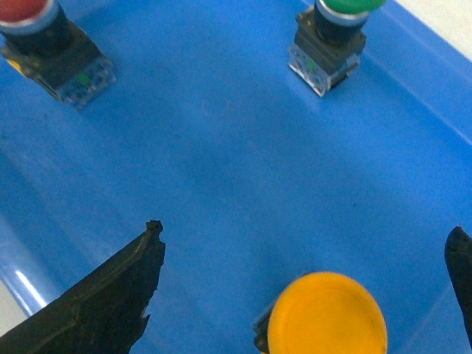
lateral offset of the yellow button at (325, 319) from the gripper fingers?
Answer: right: 0.8 centimeters
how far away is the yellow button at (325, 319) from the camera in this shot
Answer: around 10.8 centimeters
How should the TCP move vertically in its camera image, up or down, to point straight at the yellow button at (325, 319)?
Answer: down
